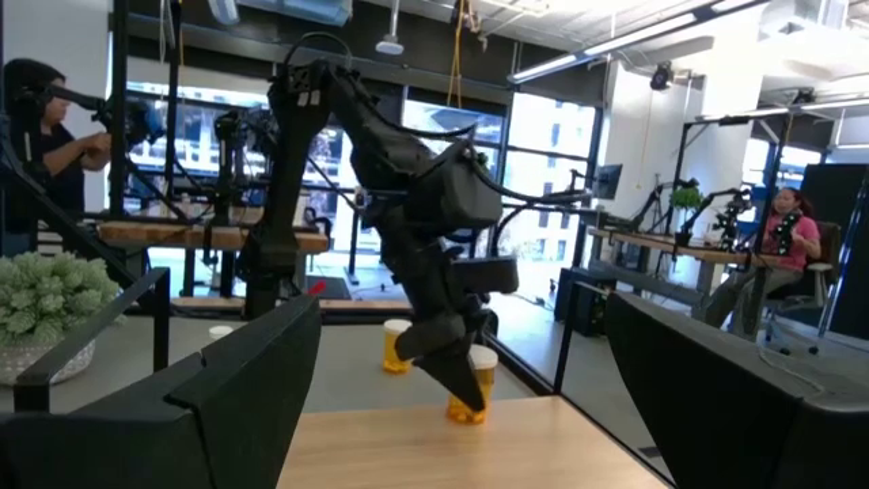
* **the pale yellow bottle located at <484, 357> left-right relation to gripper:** right
